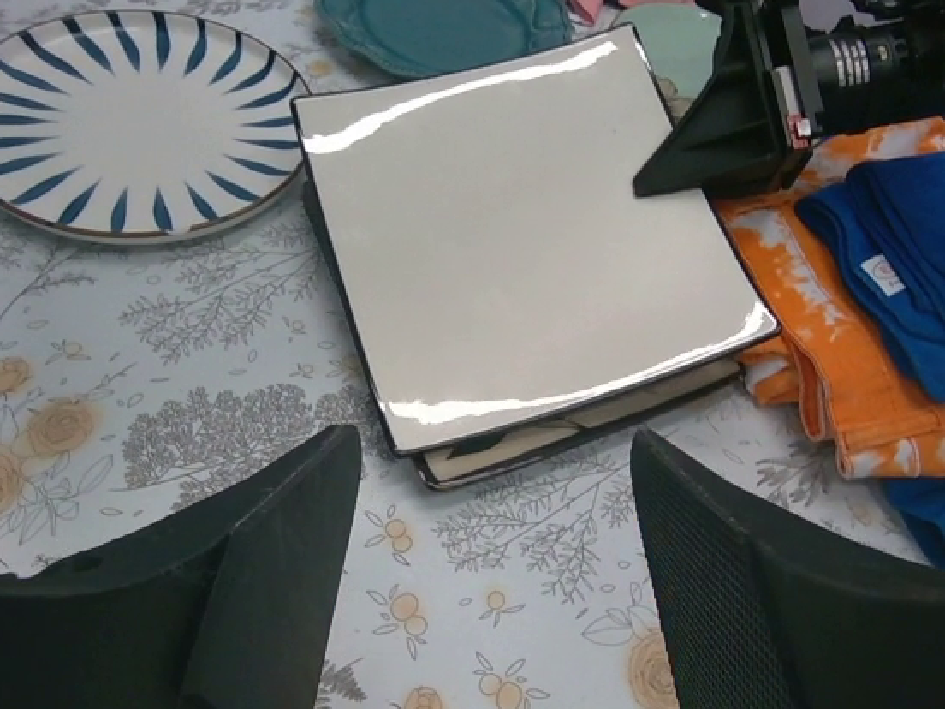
How far must the jaws travel forward to reach the level of the square cream plate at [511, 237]?
A: 175 centimetres B: 20 centimetres C: 86 centimetres D: 42 centimetres

B: 20 centimetres

